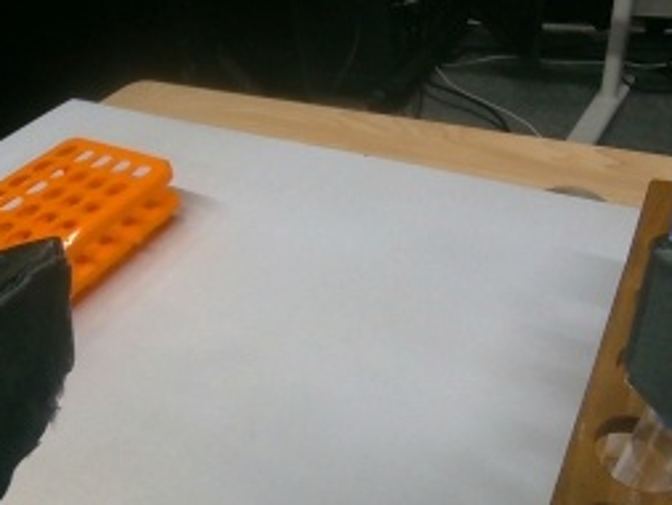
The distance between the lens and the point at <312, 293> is thirty-five centimetres.
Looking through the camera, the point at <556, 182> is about forty-four centimetres away.
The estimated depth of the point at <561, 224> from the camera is thirty-seven centimetres.
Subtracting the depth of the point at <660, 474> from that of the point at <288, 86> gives one hundred fifty-four centimetres.
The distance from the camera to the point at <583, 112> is one hundred sixty-five centimetres.
